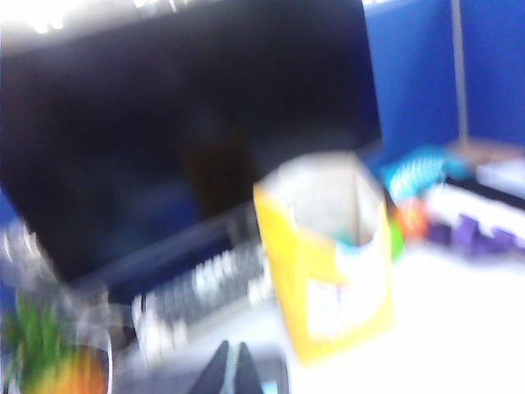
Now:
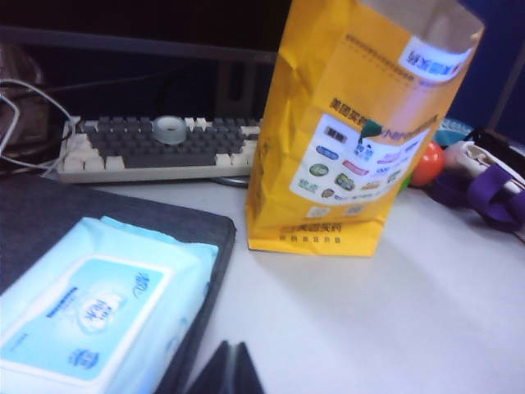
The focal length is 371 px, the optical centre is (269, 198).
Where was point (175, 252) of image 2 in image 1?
out of view
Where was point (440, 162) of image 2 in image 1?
[423, 217]
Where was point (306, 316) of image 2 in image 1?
out of view
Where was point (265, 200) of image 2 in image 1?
[296, 340]
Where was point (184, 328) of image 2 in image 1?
out of view
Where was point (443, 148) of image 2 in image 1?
[421, 196]
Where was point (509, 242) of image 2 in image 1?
[503, 270]
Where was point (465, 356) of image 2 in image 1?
out of view
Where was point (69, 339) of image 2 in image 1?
out of view
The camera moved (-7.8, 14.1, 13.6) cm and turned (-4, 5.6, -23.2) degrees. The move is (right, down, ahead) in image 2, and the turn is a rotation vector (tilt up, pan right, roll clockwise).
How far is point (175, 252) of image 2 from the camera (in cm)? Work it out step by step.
In image 1: out of view, so can't triangulate
Estimated depth: about 30.0 cm
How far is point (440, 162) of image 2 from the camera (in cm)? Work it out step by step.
In image 1: (423, 217)
Lens distortion: small
With the camera's turn undone = (423, 217) rotated by (4, -5.6, 23.2) degrees = (368, 241)
Shift in y = 241 - 162 = 79 px
Pixels from centre = 241 - 198 = 43 px
Depth = (focal length * move down - pixels from centre * move ahead) / shift = (371 * 14.1 - 43 * 13.6) / 79 = (5231.1 - 584.8) / 79 = 4646.3 / 79 = 58.8 cm
